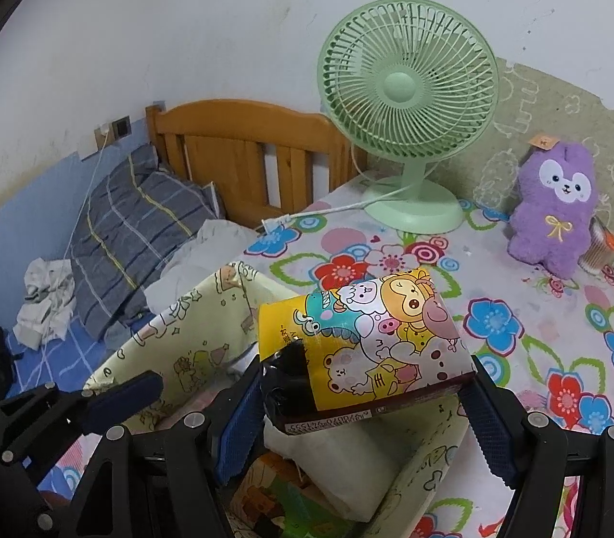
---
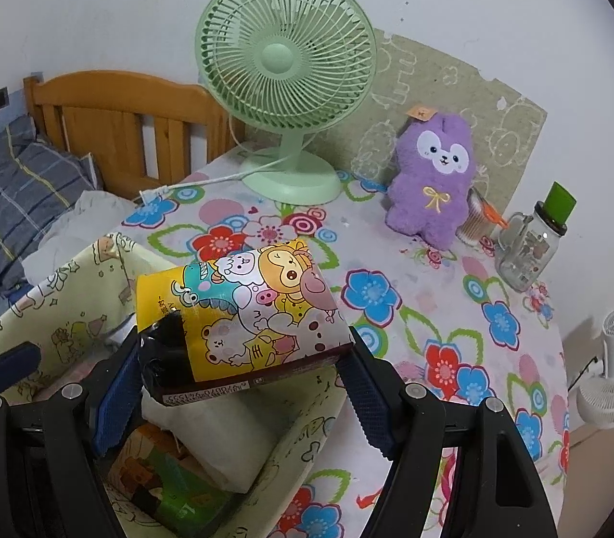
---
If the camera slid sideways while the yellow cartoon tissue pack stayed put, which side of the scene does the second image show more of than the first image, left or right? right
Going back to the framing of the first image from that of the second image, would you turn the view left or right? left
